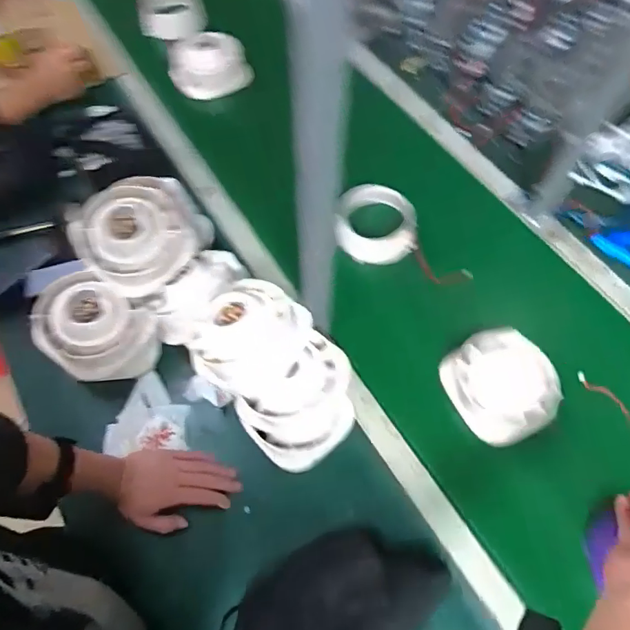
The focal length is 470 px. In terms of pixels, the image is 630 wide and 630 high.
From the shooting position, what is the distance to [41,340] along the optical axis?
2.041 ft

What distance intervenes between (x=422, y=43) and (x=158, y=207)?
0.65 meters

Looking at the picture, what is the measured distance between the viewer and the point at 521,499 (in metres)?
0.74

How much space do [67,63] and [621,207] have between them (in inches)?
41.07

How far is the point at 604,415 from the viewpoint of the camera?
2.342 feet

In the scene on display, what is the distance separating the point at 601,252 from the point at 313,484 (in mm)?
585

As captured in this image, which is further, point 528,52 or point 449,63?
point 449,63

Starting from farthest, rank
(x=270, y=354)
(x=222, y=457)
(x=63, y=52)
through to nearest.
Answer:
(x=63, y=52) > (x=222, y=457) > (x=270, y=354)

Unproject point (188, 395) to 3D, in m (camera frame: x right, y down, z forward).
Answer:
(-0.180, 0.114, 0.675)

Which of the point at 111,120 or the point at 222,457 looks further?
the point at 111,120

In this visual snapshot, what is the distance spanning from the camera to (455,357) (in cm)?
66.9

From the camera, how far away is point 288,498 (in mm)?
613

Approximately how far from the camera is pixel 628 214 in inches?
30.90

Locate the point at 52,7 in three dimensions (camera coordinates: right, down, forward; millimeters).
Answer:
(-607, -712, 1096)

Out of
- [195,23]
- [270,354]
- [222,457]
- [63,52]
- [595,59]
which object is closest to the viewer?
[270,354]

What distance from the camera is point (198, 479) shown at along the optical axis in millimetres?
604

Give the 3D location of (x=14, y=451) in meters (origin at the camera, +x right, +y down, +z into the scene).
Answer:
(-0.284, 0.129, 0.447)

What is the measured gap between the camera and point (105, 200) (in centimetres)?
62.3

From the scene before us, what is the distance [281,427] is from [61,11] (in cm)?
112.2

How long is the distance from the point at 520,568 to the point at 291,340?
49.9 centimetres

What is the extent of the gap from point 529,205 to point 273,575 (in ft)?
2.26

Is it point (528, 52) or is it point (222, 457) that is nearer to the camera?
point (222, 457)

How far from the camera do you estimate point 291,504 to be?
608 mm
